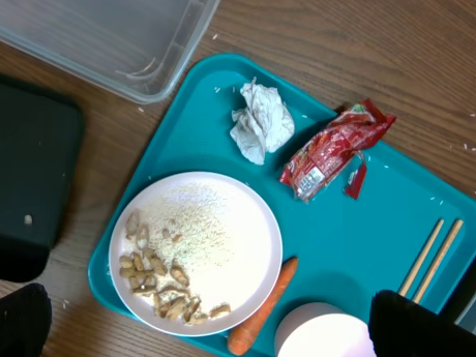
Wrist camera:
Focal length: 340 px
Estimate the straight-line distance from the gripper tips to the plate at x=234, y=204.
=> approximately 27 centimetres
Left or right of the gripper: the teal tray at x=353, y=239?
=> right
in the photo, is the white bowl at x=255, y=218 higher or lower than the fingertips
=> higher
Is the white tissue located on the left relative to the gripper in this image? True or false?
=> false
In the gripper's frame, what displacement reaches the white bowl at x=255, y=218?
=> right by 5 centimetres; down by 12 centimetres; forward by 24 centimetres
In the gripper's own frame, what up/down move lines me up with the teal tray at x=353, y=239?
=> down by 16 centimetres
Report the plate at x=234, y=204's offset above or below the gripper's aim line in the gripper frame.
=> down by 11 centimetres
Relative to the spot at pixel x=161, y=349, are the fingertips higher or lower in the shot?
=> higher
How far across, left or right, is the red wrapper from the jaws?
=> right by 15 centimetres
